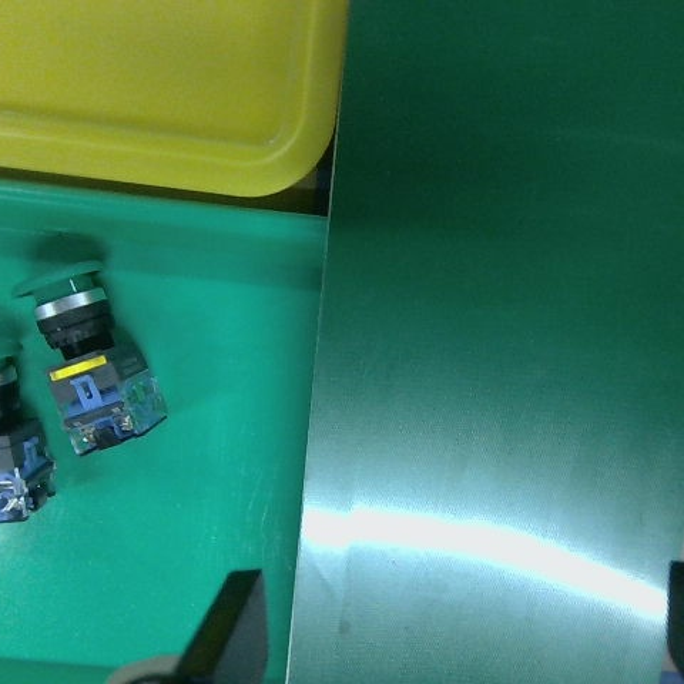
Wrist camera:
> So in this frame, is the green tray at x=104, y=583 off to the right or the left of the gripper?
left
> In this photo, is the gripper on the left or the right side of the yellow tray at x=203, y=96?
right
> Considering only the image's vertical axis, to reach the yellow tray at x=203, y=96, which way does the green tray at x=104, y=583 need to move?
up
